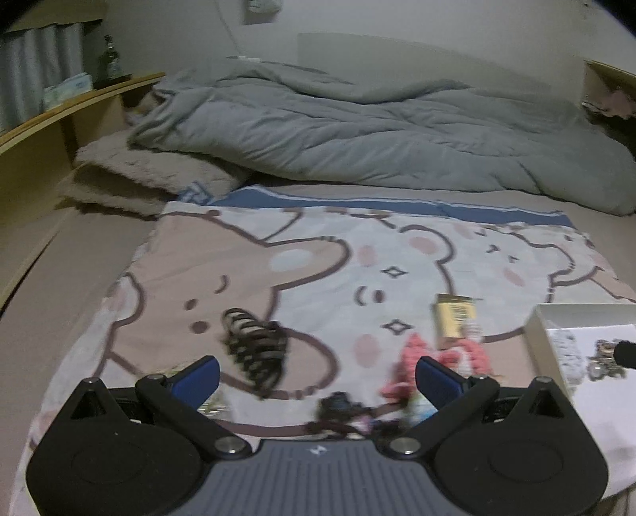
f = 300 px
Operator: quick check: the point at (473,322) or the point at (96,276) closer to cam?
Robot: point at (473,322)
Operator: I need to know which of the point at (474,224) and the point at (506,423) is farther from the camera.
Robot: point at (474,224)
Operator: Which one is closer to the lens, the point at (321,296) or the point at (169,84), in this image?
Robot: point at (321,296)
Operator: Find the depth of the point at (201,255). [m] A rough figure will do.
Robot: 0.45
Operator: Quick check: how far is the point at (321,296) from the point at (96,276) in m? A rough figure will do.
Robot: 0.42
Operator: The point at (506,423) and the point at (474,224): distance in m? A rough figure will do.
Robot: 0.55
